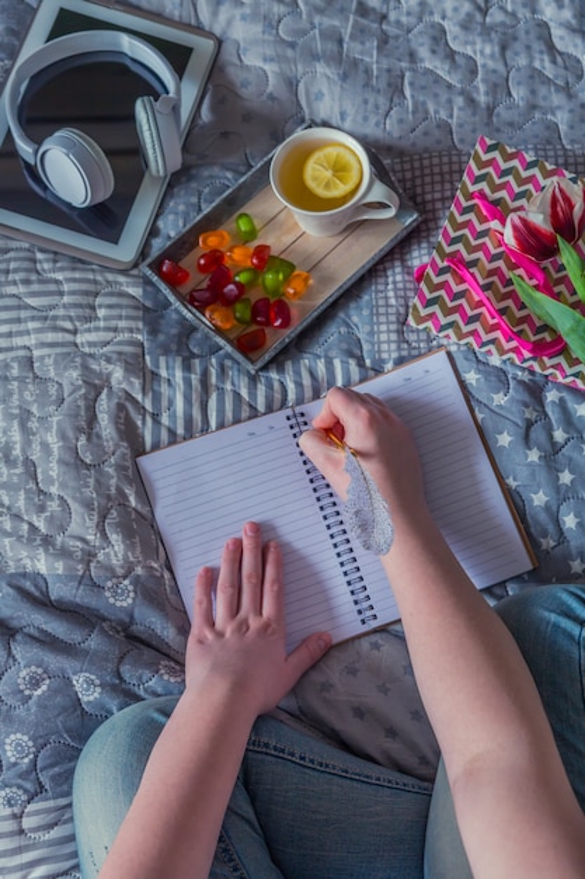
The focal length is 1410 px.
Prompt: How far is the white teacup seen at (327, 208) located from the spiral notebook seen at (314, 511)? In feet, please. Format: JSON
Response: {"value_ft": 0.9}

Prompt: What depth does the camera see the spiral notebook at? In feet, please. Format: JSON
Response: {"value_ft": 4.1}

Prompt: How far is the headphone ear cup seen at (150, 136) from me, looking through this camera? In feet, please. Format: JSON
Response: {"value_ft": 4.2}

